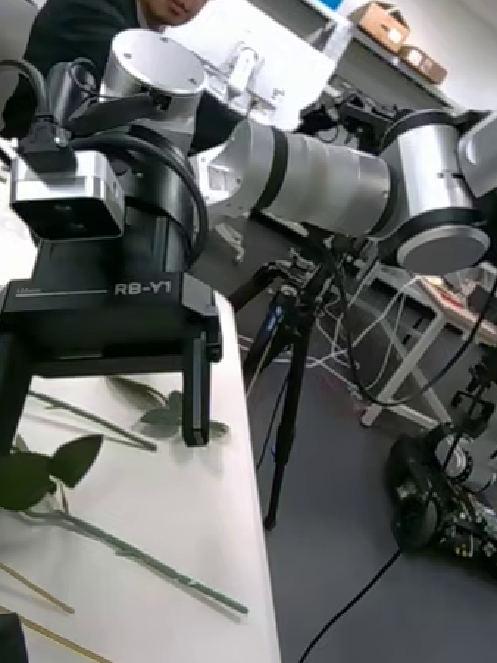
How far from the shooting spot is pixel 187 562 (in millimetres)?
480

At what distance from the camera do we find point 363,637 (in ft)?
5.35

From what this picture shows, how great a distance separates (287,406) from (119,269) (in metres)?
1.25

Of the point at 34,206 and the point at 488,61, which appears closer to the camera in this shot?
the point at 34,206

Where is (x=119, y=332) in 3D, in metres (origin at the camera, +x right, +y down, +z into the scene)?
(-0.068, 0.001, 0.311)

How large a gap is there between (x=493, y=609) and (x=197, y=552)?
2025 millimetres

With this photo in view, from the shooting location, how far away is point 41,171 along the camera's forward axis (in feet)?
0.89

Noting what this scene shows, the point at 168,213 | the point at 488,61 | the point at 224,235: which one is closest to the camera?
the point at 168,213

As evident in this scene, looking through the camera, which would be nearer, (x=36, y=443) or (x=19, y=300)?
(x=19, y=300)

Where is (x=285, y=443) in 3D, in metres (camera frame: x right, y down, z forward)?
(0.105, 0.310, 1.588)

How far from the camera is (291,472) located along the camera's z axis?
218.9 cm

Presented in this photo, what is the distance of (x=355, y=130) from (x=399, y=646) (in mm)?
1463

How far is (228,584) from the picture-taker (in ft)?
1.58

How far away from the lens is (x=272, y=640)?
45.2 centimetres

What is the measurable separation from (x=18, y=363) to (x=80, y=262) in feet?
0.21

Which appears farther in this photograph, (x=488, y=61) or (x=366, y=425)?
(x=488, y=61)

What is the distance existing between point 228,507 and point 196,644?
0.529 ft

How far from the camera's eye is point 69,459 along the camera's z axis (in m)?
0.44

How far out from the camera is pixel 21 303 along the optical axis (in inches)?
11.74

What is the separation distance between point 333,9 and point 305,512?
4.87m

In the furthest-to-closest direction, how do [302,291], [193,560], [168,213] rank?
[302,291]
[193,560]
[168,213]

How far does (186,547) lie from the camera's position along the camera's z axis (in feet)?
1.62

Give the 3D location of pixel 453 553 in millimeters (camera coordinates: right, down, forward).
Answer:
(784, 851, 2134)
